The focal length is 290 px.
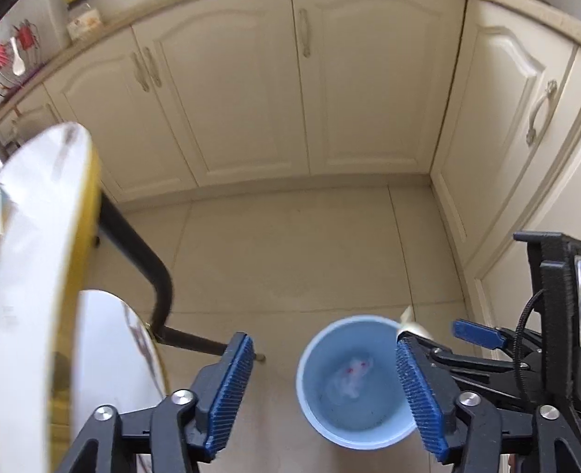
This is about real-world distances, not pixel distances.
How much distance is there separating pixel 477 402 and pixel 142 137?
98.0 cm

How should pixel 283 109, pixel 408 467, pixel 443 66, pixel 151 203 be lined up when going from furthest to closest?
1. pixel 151 203
2. pixel 283 109
3. pixel 443 66
4. pixel 408 467

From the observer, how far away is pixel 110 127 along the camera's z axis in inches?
29.98

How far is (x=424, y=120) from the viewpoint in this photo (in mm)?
737

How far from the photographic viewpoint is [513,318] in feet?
1.612

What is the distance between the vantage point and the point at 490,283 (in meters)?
0.611

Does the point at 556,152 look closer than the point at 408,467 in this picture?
Yes

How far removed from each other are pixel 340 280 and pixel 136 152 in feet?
2.515

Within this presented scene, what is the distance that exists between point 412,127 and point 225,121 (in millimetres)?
531

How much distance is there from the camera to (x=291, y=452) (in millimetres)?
550

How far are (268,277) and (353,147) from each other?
45.9cm

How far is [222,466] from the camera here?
539 millimetres

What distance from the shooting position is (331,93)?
2.326 ft

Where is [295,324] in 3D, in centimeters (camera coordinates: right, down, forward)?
(1.2, 22.9, 75.0)

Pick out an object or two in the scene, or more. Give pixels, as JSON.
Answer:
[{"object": "light blue bin", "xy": [369, 422]}]

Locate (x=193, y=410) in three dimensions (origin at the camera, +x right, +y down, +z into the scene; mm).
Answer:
(-27, 45, 66)

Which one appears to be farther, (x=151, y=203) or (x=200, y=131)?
(x=151, y=203)

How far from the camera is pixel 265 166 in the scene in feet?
3.025
